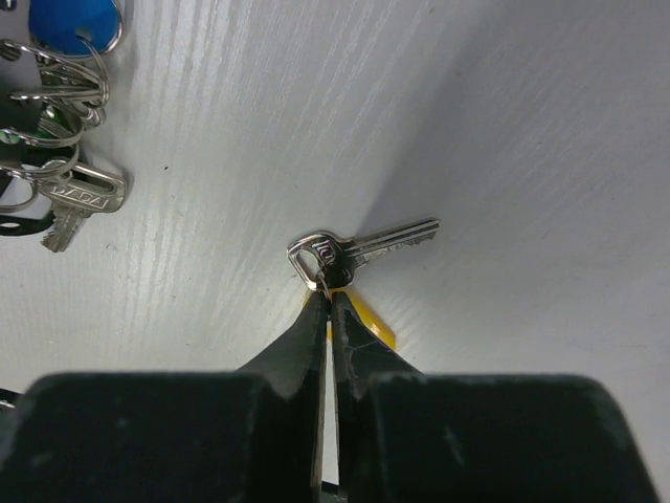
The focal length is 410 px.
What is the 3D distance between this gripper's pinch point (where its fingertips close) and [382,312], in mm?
24

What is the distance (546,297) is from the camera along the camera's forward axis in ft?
0.48

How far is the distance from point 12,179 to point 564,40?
0.537ft

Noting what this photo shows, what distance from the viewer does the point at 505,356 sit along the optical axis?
0.17 metres

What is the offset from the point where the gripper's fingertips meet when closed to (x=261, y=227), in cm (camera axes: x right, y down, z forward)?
(-2.3, -2.5, -1.1)

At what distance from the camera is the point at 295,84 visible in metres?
0.11

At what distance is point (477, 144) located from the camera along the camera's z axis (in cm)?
11.2

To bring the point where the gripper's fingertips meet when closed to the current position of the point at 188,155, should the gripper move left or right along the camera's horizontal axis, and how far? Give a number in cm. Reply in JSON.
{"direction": "left", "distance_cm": 4.2}

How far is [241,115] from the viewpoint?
11.3cm

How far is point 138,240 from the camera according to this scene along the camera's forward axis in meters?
0.15

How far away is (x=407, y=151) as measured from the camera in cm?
11.5

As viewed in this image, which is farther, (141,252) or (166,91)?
(141,252)

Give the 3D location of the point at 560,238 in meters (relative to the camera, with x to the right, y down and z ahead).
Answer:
(0.072, -0.005, 0.129)

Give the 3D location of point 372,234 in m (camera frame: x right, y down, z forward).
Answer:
(0.012, -0.006, 0.136)

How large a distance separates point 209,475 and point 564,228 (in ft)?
0.42

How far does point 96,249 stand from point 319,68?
0.11 meters

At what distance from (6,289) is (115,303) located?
0.05 m

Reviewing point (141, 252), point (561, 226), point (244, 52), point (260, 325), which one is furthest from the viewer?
point (260, 325)

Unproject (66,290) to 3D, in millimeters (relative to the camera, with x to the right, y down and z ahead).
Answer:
(-113, 16, 170)

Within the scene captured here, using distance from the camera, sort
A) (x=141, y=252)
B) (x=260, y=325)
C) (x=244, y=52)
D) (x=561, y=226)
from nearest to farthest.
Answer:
(x=244, y=52), (x=561, y=226), (x=141, y=252), (x=260, y=325)

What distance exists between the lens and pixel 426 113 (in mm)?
108

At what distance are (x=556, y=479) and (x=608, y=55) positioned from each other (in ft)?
0.34

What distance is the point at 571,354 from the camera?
0.17m

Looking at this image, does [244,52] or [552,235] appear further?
[552,235]

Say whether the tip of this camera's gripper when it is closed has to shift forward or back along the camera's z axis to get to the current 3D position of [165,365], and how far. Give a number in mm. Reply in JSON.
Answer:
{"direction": "forward", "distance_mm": 50}

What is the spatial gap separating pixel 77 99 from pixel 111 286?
0.08m

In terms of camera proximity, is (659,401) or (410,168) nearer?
(410,168)
